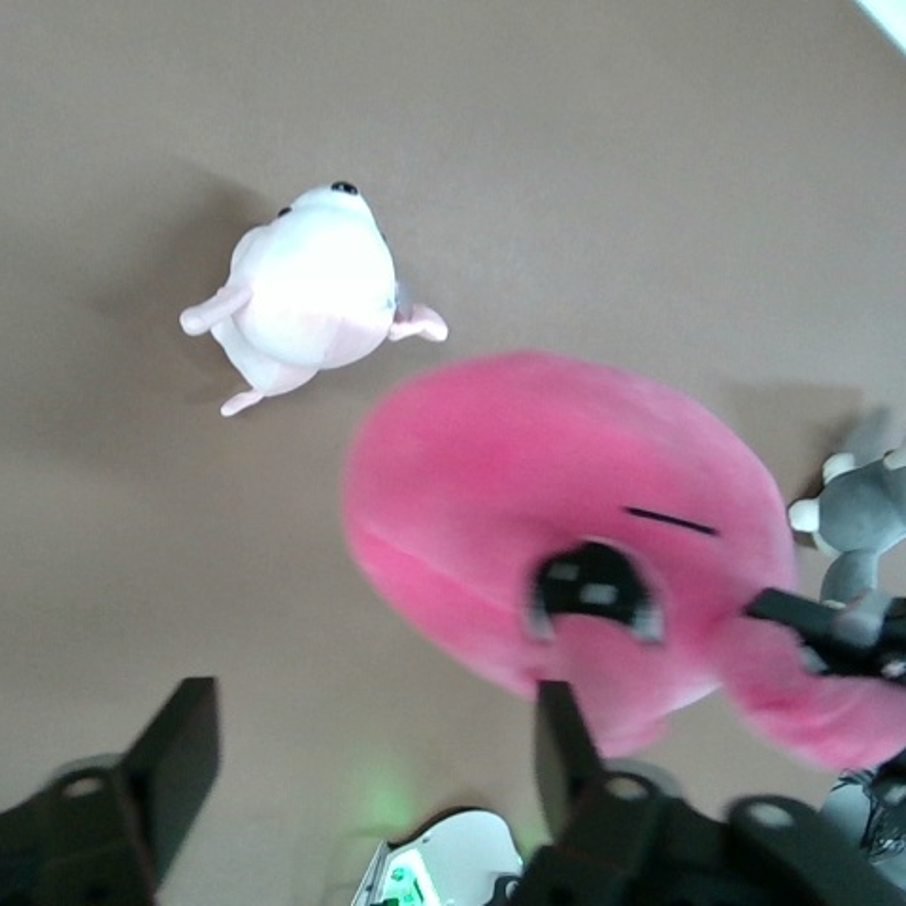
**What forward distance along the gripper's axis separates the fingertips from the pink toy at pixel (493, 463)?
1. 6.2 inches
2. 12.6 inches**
1

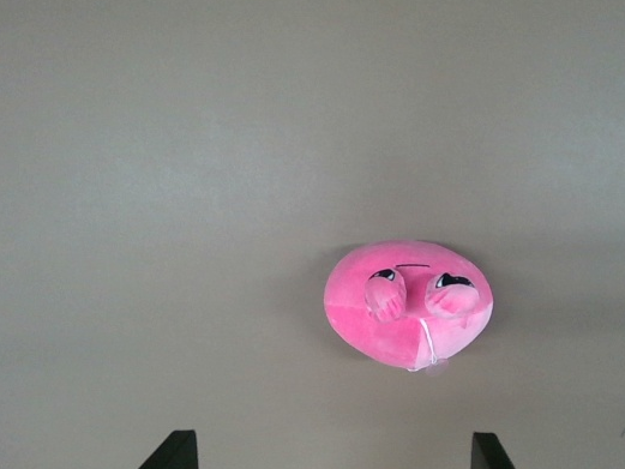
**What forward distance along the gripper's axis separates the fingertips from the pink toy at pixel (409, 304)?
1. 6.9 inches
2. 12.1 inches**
2

